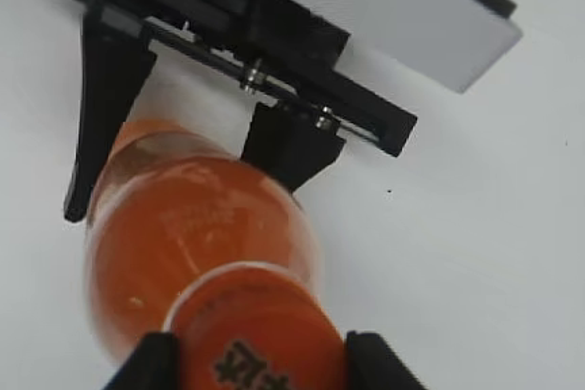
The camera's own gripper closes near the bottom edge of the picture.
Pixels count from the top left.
**Question:** How far are the fingers' ends from the orange cap at 264,385 (m)?
**Answer:** 0.014 m.

